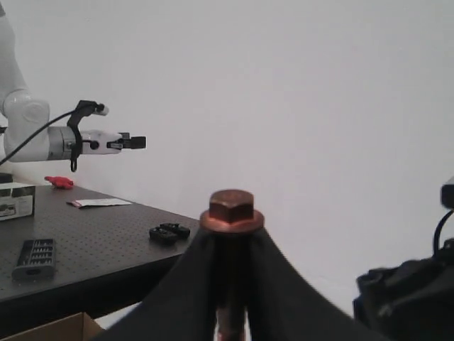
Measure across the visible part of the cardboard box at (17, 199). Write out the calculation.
Physical size ~ 10.0 cm
Edge pixels: (17, 182), (17, 217)
Apparent size = 217 - 182 = 35 px
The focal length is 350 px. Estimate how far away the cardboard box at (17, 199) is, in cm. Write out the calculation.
Depth = focal length * physical size / apparent size = 350 * 10.0 / 35 = 100.0 cm
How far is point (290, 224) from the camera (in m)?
0.933
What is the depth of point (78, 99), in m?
1.568
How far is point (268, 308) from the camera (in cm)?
7.1
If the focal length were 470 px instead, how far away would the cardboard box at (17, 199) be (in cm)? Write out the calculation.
Depth = focal length * physical size / apparent size = 470 * 10.0 / 35 = 134.3 cm
